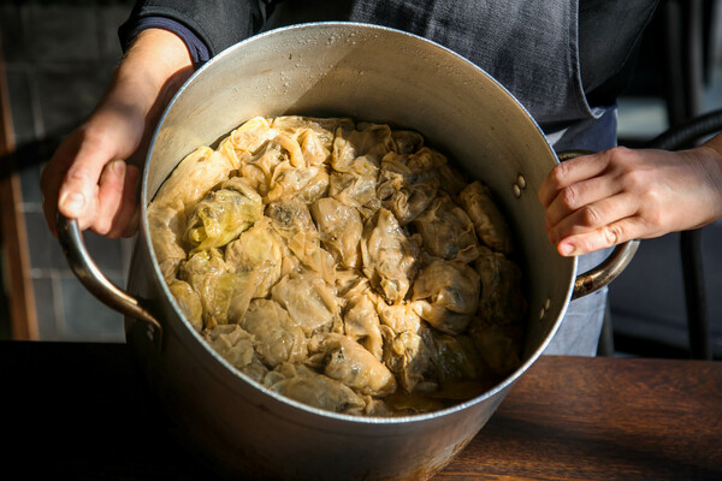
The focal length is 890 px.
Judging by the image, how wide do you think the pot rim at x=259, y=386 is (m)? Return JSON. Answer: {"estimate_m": 0.318}
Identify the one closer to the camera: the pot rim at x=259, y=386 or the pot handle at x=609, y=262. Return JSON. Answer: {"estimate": "pot rim"}
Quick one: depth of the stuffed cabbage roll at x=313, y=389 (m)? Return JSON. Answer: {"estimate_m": 0.746}
